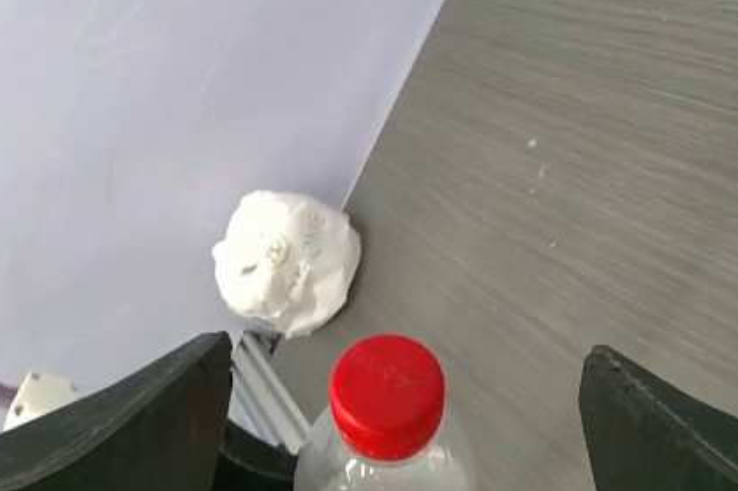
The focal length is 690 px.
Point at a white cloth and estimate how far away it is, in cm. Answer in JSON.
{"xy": [289, 252], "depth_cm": 66.5}
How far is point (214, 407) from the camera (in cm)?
13.8
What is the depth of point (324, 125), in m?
0.795
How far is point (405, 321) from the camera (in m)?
0.643
